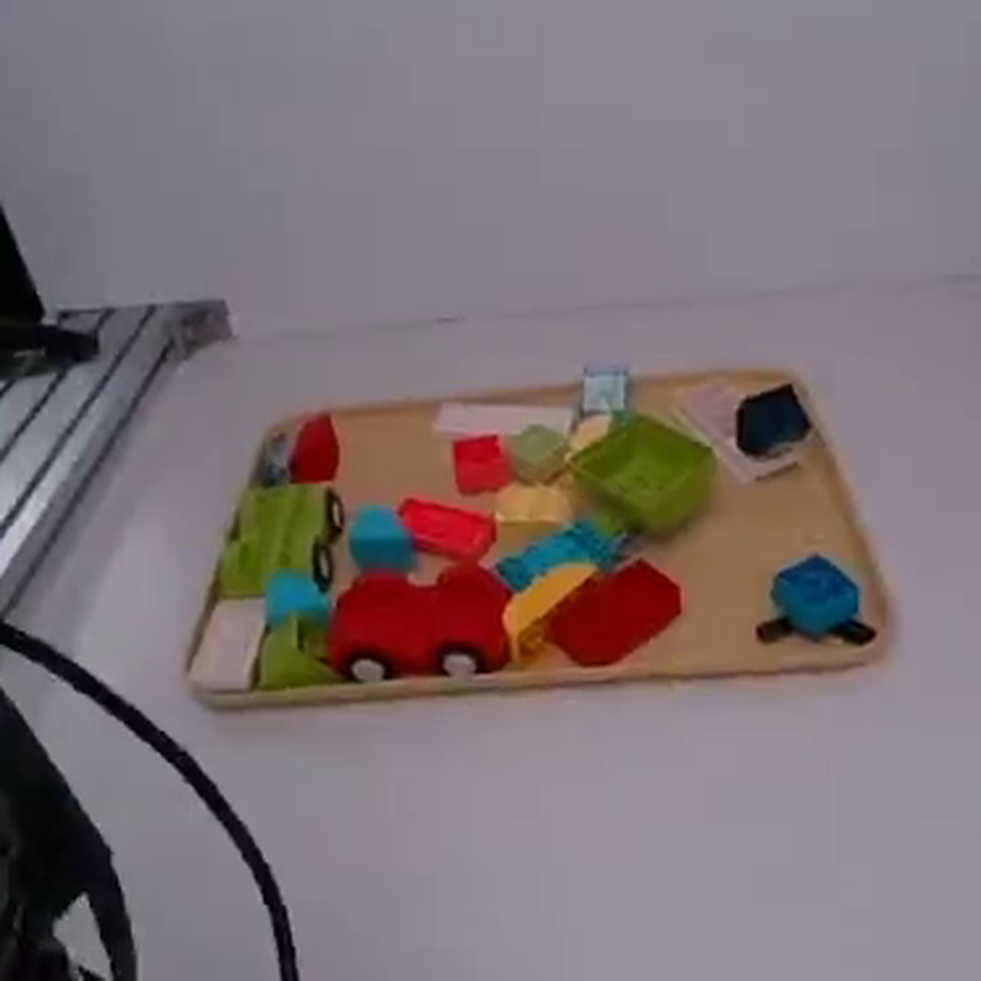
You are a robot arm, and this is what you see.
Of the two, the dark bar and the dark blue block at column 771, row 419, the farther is the dark blue block.
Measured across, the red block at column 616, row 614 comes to 43 mm.
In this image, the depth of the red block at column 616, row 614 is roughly 535 mm.
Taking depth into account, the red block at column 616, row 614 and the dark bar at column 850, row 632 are 118 mm apart.
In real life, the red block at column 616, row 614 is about 67 mm long.
